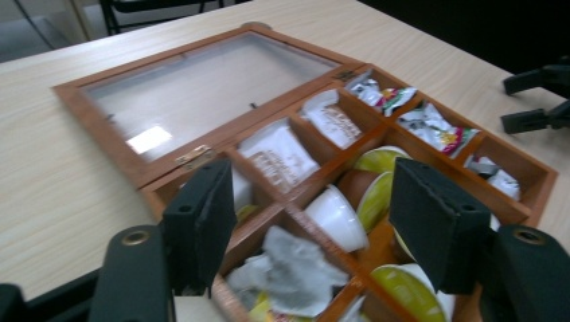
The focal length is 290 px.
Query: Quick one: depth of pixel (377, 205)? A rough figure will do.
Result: It's 215 millimeters away.
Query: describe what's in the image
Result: An open wooden compartment box with a clear lid panel sits on a light table, holding capsules with green lids and assorted small packets, with black gripper parts in the foreground.
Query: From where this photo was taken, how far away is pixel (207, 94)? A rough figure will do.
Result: Roughly 318 millimeters.
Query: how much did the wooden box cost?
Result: I can't tell its price from the photo.
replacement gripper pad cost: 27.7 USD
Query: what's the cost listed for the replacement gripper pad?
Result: It's listed at 27.7 USD.
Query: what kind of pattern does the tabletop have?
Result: light wood grain
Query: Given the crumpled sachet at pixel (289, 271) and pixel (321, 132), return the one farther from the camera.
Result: Pixel (321, 132) is more distant.
